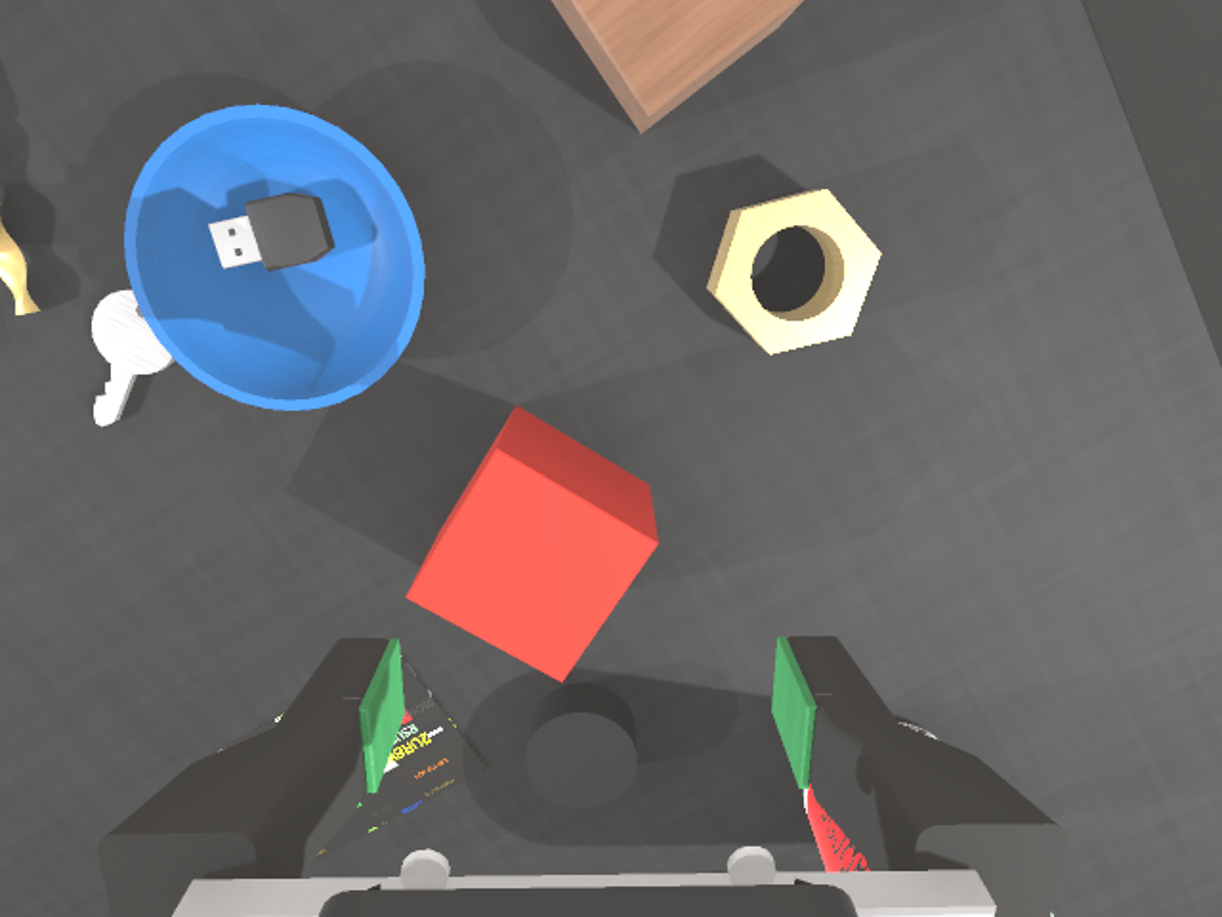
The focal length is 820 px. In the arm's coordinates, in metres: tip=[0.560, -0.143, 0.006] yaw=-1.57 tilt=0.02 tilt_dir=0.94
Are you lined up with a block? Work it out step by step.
Block: pixel (539, 547)
Spot straight below the gripper: (595, 520)
Error right in the image ≈ -0.015 m
Error up in the image ≈ -0.007 m
Image right, in the arm's axes = (cos(yaw), sin(yaw)) = (cos(-1.57), sin(-1.57)) = (0.001, -1.000)
Image up, in the arm's axes = (-sin(yaw), cos(yaw)) = (1.000, 0.001)
Move = error right * image right + error up * image up = -0.015 * (0.001, -1.000) + (-0.007) * (1.000, 0.001) = (-0.007, 0.015) m
Goal = tip + move = (0.560, -0.143) + (-0.007, 0.015) = (0.553, -0.128) m
Distance to move = sqrt((-0.007)^2 + 0.015^2) = 0.017 m
Lined up (within 0.02 m)? 0.017 < 0.02, so yes
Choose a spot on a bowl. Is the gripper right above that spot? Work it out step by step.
Bowl: pixel (287, 310)
Spot straight below the gripper: (595, 520)
Error right in the image ≈ -0.089 m
Error up in the image ≈ 0.047 m
Image right, in the arm's axes = (cos(yaw), sin(yaw)) = (cos(-1.57), sin(-1.57)) = (0.001, -1.000)
Image up, in the arm's axes = (-sin(yaw), cos(yaw)) = (1.000, 0.001)
Move = error right * image right + error up * image up = -0.089 * (0.001, -1.000) + 0.047 * (1.000, 0.001) = (0.047, 0.089) m
Goal = tip + move = (0.560, -0.143) + (0.047, 0.089) = (0.607, -0.054) m
Distance to move = sqrt(0.047^2 + 0.089^2) = 0.101 m
Lined up (within 0.02 m)? 0.101 >= 0.02, so no
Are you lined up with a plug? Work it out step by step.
Plug: pixel (275, 234)
Spot straight below the gripper: (595, 520)
Error right in the image ≈ -0.086 m
Error up in the image ≈ 0.068 m
Image right, in the arm's axes = (cos(yaw), sin(yaw)) = (cos(-1.57), sin(-1.57)) = (0.001, -1.000)
Image up, in the arm's axes = (-sin(yaw), cos(yaw)) = (1.000, 0.001)
Move = error right * image right + error up * image up = -0.086 * (0.001, -1.000) + 0.068 * (1.000, 0.001) = (0.068, 0.086) m
Goal = tip + move = (0.560, -0.143) + (0.068, 0.086) = (0.628, -0.057) m
Distance to move = sqrt(0.068^2 + 0.086^2) = 0.110 m
Lined up (within 0.02 m)? 0.110 >= 0.02, so no
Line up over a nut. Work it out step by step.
Nut: pixel (833, 291)
Spot straight below the gripper: (595, 520)
Error right in the image ≈ 0.064 m
Error up in the image ≈ 0.055 m
Image right, in the arm's axes = (cos(yaw), sin(yaw)) = (cos(-1.57), sin(-1.57)) = (0.001, -1.000)
Image up, in the arm's axes = (-sin(yaw), cos(yaw)) = (1.000, 0.001)
Move = error right * image right + error up * image up = 0.064 * (0.001, -1.000) + 0.055 * (1.000, 0.001) = (0.055, -0.064) m
Goal = tip + move = (0.560, -0.143) + (0.055, -0.064) = (0.615, -0.207) m
Distance to move = sqrt(0.055^2 + (-0.064)^2) = 0.084 m
Lined up before moving (within 0.02 m)? 0.084 >= 0.02, so no
